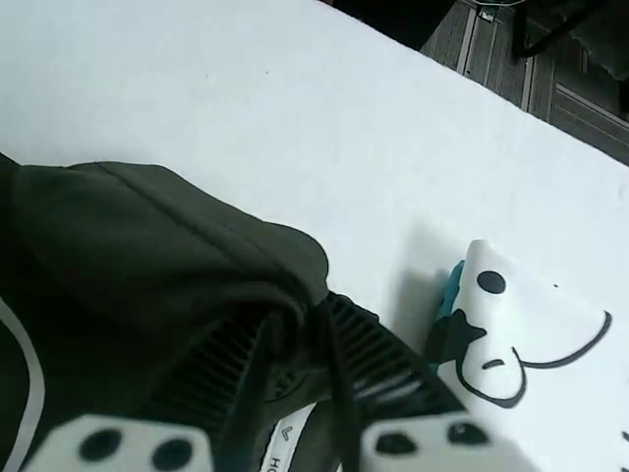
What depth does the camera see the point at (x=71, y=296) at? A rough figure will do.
16 centimetres
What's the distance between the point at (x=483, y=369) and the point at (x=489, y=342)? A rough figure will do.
1 centimetre
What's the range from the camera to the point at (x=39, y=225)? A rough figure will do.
15 centimetres
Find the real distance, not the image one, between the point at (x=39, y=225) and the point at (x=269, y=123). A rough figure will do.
11 centimetres
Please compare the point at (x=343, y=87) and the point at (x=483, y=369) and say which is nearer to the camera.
The point at (x=483, y=369)
